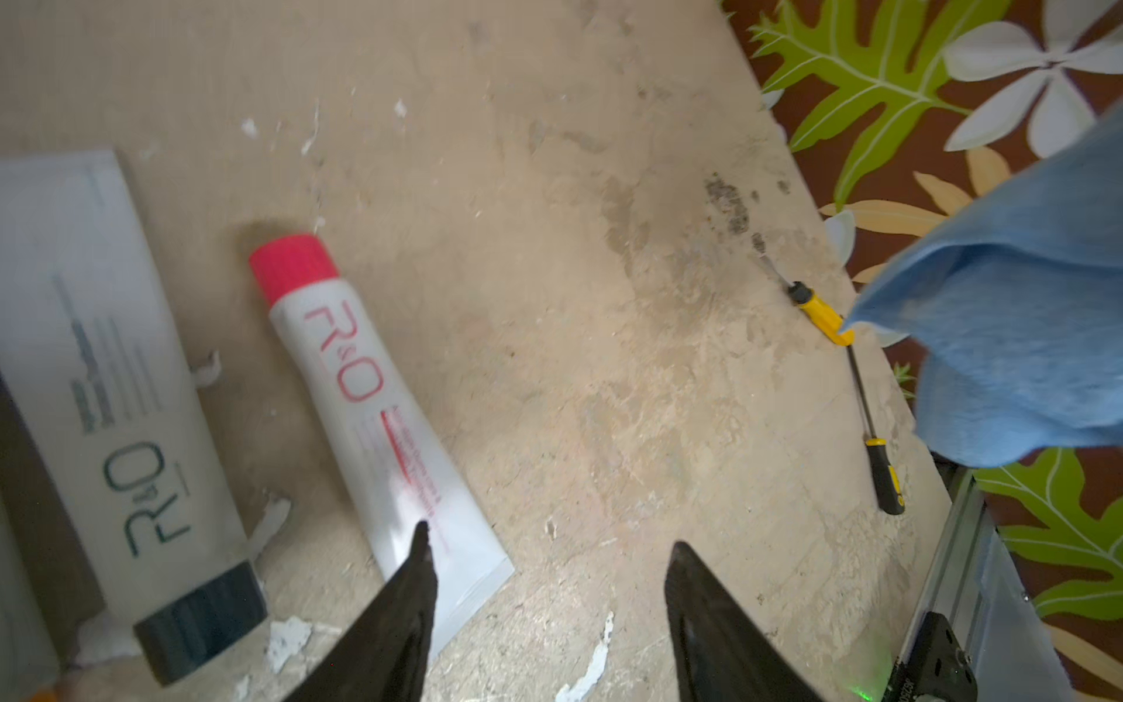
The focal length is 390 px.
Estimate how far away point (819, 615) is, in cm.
28.2
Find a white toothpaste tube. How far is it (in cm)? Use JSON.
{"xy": [403, 481], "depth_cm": 15.8}
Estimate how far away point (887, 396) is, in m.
0.41
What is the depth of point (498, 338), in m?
0.21
